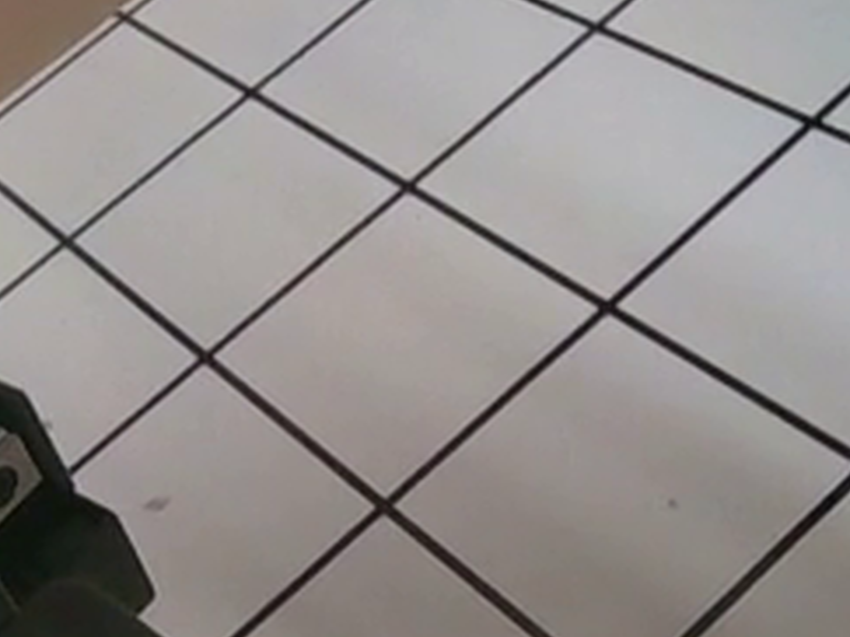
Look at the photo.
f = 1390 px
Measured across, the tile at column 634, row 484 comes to 93 millimeters.
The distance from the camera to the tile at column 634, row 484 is 412 millimeters.
